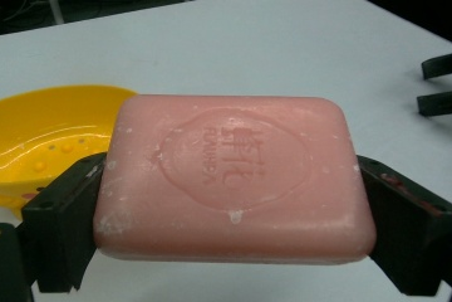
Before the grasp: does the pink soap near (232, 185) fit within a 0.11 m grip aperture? Yes
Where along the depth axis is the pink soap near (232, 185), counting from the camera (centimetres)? 7.2 cm
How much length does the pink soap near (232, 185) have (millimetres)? 71 mm
